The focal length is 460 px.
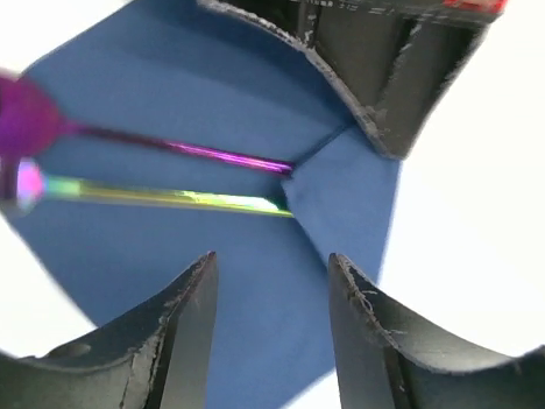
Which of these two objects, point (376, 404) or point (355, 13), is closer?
point (376, 404)

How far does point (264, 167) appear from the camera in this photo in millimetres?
217

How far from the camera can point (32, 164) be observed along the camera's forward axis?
0.644ft

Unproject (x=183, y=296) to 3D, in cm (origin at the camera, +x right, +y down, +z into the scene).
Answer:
(-2.1, 2.1, 10.6)

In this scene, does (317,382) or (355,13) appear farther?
(317,382)

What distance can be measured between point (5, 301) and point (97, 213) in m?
0.057

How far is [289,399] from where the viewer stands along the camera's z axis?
0.771 ft

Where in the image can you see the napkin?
[167,276]

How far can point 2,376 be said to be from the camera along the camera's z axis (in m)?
0.040

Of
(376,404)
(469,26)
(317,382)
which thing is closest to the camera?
(376,404)

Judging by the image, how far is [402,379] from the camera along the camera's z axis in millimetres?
64

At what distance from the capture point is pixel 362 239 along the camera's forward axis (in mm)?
233

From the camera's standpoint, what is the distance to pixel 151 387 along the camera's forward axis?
0.239ft

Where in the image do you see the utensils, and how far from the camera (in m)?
(181, 149), 0.209 m

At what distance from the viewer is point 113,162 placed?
0.675 ft

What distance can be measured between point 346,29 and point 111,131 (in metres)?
0.110

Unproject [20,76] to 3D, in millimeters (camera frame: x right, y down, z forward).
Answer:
(-108, -55, 194)

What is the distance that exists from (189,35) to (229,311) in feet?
0.431

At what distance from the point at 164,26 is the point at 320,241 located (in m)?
0.124
